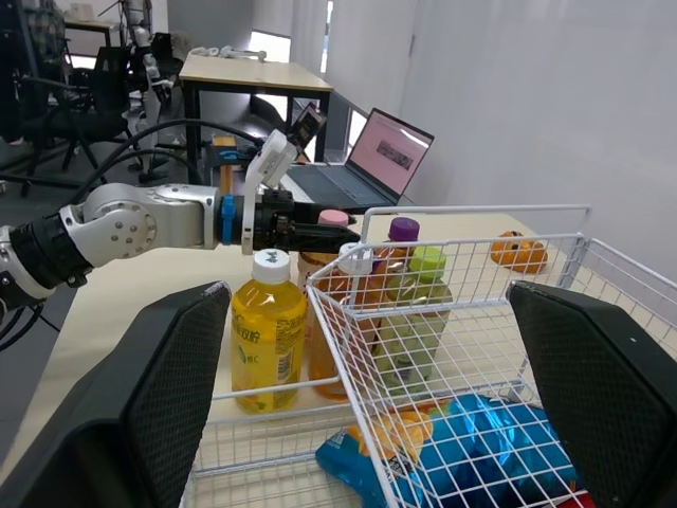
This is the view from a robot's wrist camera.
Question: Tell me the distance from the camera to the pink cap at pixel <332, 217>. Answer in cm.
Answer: I'd estimate 40.0 centimetres.

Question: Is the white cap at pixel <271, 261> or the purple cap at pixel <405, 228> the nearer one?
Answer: The closer one is the white cap.

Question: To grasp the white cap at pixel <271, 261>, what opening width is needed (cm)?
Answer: Approximately 2.7 centimetres.

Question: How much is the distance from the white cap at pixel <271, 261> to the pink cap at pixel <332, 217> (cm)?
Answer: Roughly 10.3 centimetres in a straight line.

